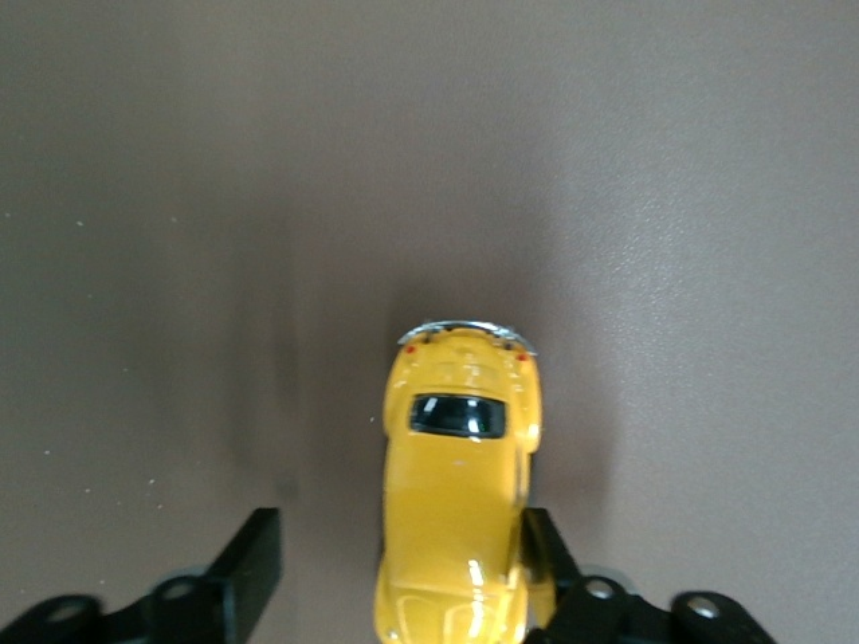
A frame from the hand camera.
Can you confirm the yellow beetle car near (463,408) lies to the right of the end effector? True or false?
True
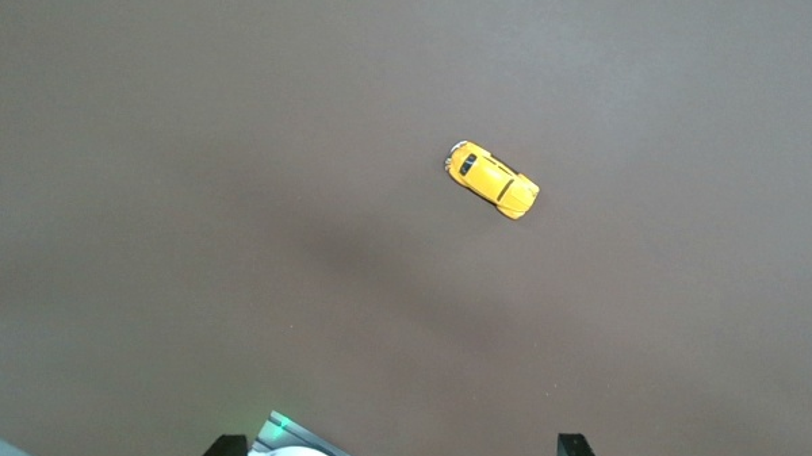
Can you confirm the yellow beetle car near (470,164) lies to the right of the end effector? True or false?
True
